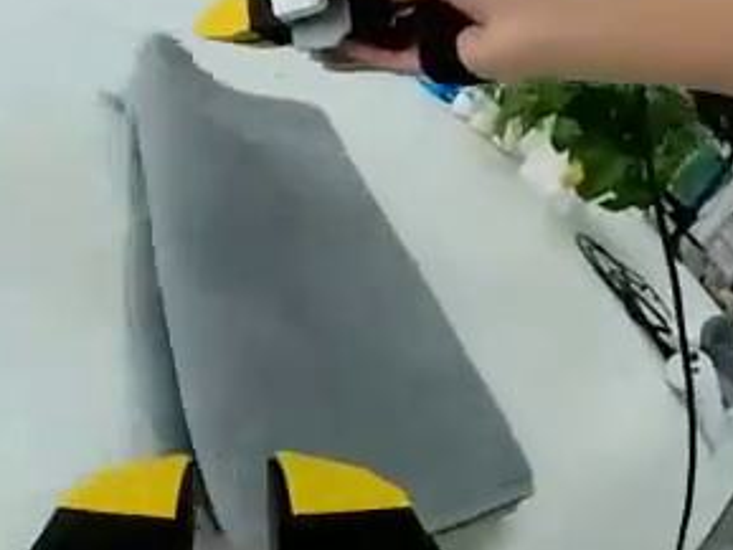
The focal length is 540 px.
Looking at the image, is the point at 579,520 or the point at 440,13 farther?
the point at 579,520

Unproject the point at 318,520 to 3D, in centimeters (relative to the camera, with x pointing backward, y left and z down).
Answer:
(-8.4, 0.6, 4.1)

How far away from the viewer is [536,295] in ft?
1.678

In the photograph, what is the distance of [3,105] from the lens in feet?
0.807

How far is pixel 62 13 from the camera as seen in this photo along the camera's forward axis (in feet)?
1.231

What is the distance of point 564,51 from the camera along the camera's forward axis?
222 millimetres

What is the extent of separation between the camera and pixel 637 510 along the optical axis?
0.340 meters

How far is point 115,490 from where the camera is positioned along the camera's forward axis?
0.086m

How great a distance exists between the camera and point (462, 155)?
746 mm

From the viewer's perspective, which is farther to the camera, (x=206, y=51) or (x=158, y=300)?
(x=206, y=51)

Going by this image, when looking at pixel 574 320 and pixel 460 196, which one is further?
pixel 460 196

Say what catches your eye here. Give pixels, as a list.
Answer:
- grey towel (303, 307)

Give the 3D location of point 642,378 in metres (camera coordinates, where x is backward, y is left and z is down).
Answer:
(-0.542, -0.316, 0.122)

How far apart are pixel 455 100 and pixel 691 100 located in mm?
461

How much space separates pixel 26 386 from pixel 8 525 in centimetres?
5.3

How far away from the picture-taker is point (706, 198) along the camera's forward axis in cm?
180.1

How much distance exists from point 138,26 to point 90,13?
0.169 ft

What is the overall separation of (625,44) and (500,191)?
525 millimetres
